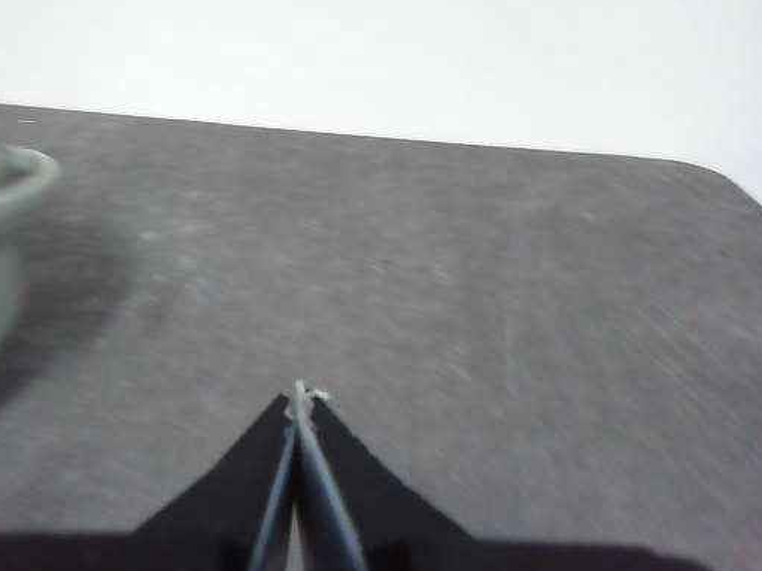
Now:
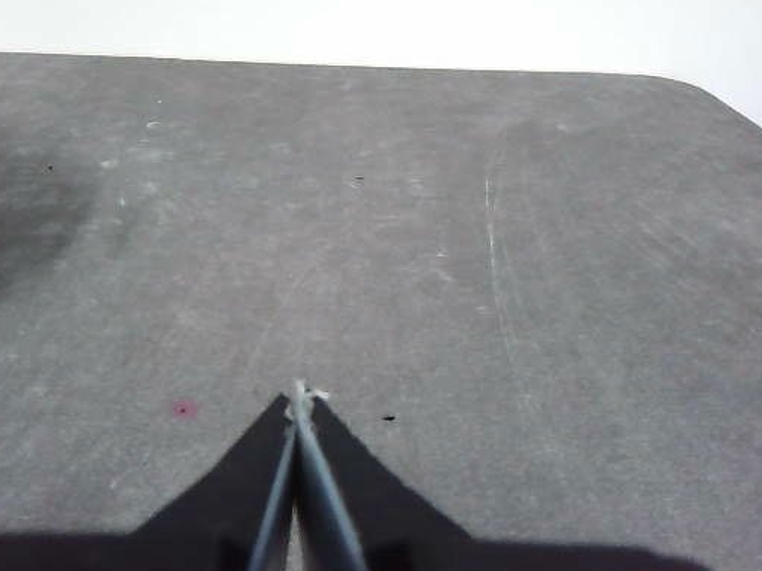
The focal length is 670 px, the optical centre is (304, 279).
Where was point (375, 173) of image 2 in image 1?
[400, 257]
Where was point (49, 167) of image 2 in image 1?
[95, 238]
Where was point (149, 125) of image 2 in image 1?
[189, 195]
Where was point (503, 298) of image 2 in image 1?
[516, 401]
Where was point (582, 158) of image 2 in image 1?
[603, 250]
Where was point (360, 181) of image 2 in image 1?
[386, 265]
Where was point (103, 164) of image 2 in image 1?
[145, 236]
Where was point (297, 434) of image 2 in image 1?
on the gripper
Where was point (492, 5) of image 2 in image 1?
[524, 88]
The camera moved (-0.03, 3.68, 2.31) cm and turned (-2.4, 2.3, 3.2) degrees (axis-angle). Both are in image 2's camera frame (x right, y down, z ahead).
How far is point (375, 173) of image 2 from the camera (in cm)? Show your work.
In image 1: (400, 257)
Lens distortion: small
Without the rotation = (400, 257) rotated by (2.4, -2.3, -3.2) degrees = (371, 224)
Parallax in y = 224 - 173 = 51 px
Pixels from centre = 224 - 279 = -55 px
Depth = (focal length · move down - pixels from centre · move ahead) / parallax = (670 · 3.68 - (-55) · 2.31) / 51 = (2465.6 - (-127.05)) / 51 = 2592.65 / 51 = 50.8 cm
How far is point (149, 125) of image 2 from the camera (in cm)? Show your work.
In image 1: (189, 195)
Lens distortion: small
Without the rotation = (189, 195) rotated by (2.4, -2.3, -3.2) degrees = (155, 173)
Parallax in y = 173 - 125 = 48 px
Pixels from centre = 173 - 279 = -106 px
Depth = (focal length · move down - pixels from centre · move ahead) / parallax = (670 · 3.68 - (-106) · 2.31) / 48 = (2465.6 - (-244.86)) / 48 = 2710.46 / 48 = 56.5 cm
